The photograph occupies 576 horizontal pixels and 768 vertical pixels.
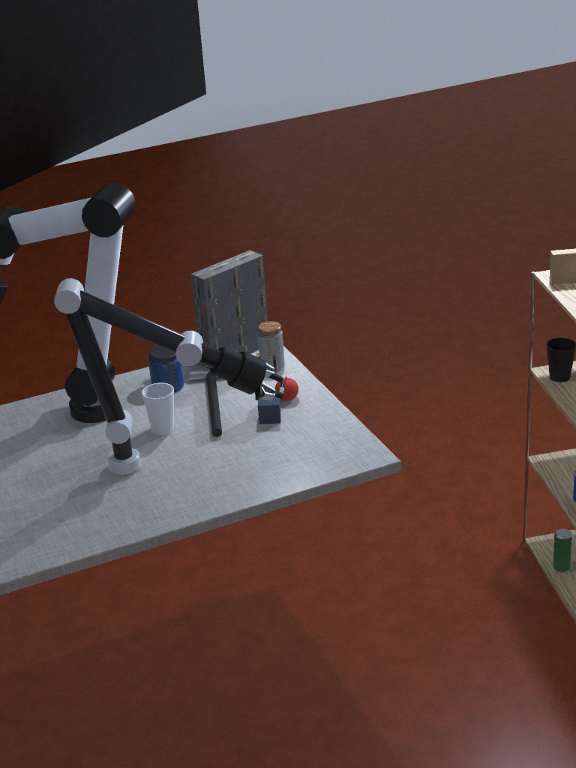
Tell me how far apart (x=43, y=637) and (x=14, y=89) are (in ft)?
13.843

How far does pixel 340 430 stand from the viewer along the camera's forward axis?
316.4 centimetres

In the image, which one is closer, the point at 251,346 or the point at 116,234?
the point at 116,234

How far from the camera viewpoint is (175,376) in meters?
3.350

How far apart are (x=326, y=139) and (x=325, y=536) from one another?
4040 mm

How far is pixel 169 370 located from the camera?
3334 millimetres

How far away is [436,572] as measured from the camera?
4127 millimetres

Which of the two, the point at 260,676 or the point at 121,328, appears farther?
the point at 260,676

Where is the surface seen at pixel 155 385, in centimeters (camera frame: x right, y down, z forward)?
(-32.5, 0.3, 319.8)

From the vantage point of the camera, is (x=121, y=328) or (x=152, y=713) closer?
(x=121, y=328)

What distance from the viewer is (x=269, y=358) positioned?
341.4cm

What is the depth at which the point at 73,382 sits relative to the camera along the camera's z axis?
3226 millimetres

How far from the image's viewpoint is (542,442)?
15.585ft

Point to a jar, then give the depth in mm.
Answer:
(271, 344), 3393 mm

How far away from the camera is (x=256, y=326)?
3.517 m

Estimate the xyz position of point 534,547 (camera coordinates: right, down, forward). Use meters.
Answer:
(0.793, 0.527, 4.188)

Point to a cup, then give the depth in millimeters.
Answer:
(160, 407), 3148 millimeters

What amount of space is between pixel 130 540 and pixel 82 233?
13.710ft

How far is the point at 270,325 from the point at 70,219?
636 millimetres
